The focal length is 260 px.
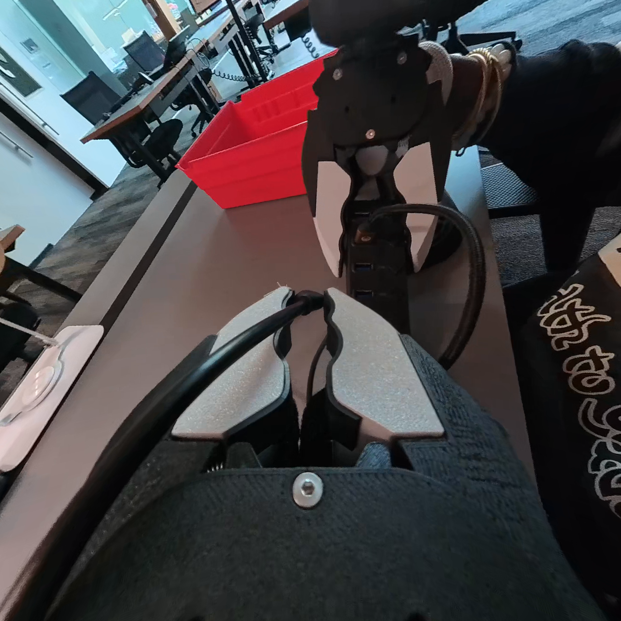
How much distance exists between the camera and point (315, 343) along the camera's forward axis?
0.27 m

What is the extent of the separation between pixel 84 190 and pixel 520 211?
554.8cm

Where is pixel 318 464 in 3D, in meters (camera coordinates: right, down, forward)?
(0.006, 0.119, 0.202)

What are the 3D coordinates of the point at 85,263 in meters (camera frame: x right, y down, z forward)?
(-2.436, -0.510, 2.822)

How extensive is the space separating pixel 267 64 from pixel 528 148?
504.3 centimetres

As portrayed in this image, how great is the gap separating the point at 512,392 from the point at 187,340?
13.87 inches

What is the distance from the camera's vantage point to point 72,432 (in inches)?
13.71

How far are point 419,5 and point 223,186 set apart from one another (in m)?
0.41

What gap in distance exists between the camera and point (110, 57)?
3.92m

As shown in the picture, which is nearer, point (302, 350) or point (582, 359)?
point (582, 359)

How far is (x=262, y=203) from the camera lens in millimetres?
463

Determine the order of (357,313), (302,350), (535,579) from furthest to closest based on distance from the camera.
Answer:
1. (302,350)
2. (357,313)
3. (535,579)

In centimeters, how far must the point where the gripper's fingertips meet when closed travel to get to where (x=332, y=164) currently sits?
11.5

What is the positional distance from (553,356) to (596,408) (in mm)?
39

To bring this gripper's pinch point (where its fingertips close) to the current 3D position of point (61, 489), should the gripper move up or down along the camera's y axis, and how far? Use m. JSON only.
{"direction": "down", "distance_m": 0.218}

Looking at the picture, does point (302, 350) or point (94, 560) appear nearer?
point (94, 560)

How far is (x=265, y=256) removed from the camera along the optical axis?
0.38 metres

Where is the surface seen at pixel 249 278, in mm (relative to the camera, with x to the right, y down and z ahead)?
(-85, -44, 366)

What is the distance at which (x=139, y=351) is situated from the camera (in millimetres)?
381

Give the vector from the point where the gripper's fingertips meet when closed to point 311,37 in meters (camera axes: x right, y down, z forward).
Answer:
(0.008, -1.655, 1.446)

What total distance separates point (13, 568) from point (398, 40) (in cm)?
58.0

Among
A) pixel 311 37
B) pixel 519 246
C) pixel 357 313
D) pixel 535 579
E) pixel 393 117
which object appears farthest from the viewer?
pixel 311 37

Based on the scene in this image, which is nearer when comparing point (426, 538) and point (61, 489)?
point (426, 538)

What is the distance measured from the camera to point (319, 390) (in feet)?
0.78

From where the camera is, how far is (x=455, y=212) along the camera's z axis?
0.493 feet

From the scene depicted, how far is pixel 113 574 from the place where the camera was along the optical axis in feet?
0.13

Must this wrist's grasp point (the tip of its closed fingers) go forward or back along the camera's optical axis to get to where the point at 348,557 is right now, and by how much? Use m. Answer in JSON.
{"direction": "back", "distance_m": 0.102}
